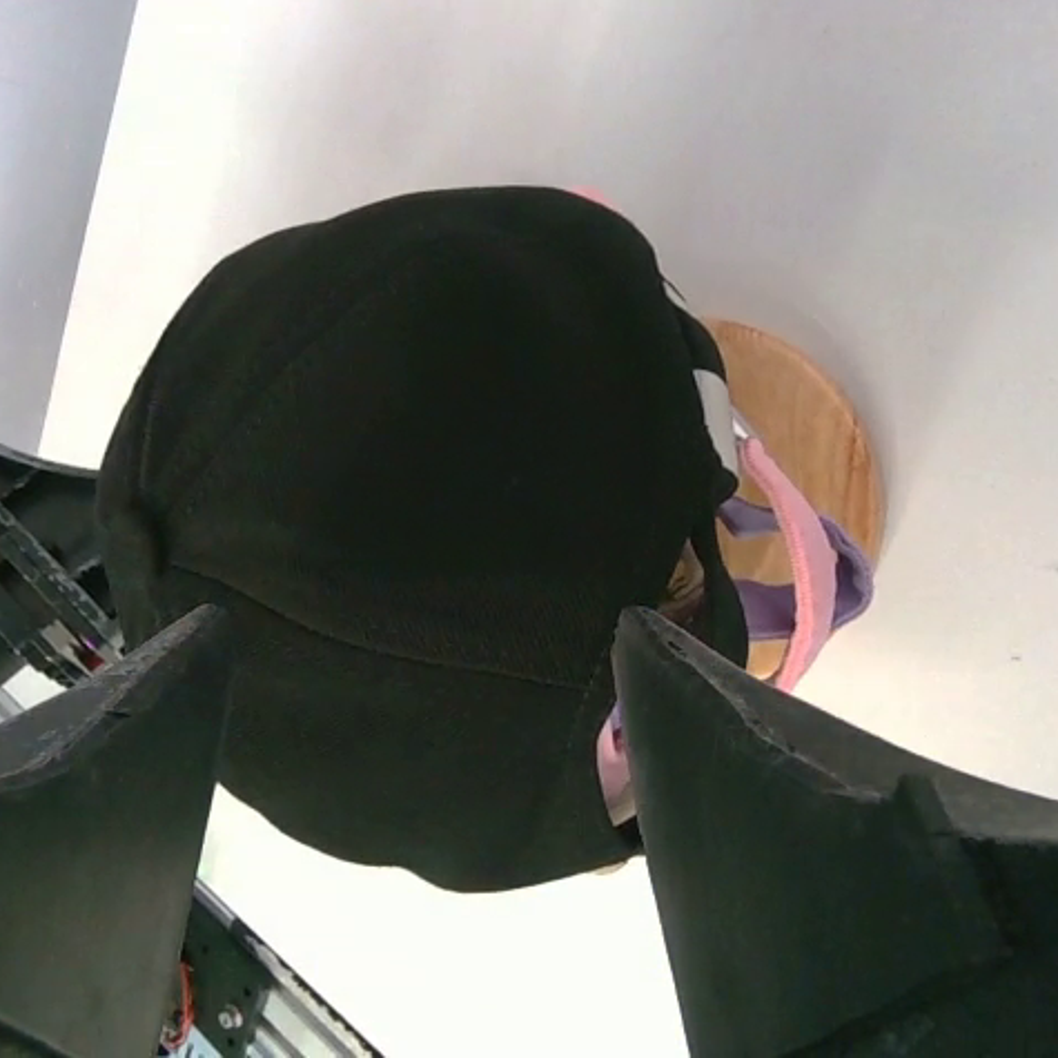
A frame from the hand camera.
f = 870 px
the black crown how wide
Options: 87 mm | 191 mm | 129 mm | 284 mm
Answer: 129 mm
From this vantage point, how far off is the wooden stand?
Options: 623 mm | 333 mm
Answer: 333 mm
